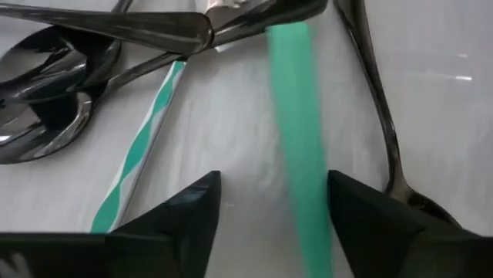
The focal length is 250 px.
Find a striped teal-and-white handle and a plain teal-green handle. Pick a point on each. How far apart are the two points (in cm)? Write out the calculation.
Striped teal-and-white handle: at (142, 147), depth ≈ 10.6 cm
Plain teal-green handle: at (296, 139), depth ≈ 10.5 cm
Offset across the image ≈ 6.6 cm
Depth offset = 10.6 - 10.5 = 0.1 cm
Total distance = √(offset across the image² + depth offset²) = √(6.6² + 0.1²) = 6.6 cm
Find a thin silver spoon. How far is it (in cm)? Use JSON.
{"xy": [382, 123], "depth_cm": 11.2}
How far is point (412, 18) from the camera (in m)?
0.124
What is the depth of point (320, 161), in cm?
10.6
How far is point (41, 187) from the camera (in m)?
0.110
